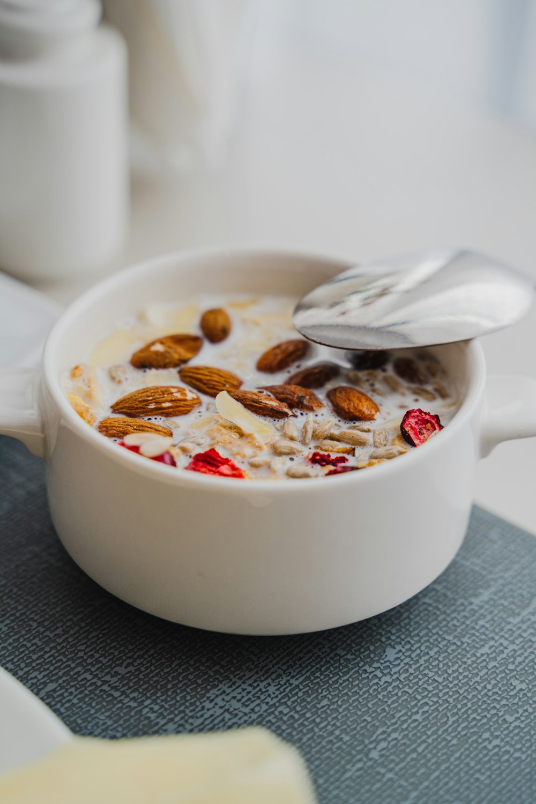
### what is distance of the bowl rim at (218, 481) to the camera
(in millimetres)
310

### how about the surface at (185, 668), is it farther than 200 mm from the camera
(Y/N)
Y

### I need to know: is the dried strawberry piece at (215, 464) over 200 mm from the camera? (Y/N)
Y

### I need the actual distance from the surface at (168, 488) to the surface at (185, 668), not the on-screen one. (in millimetres)
53

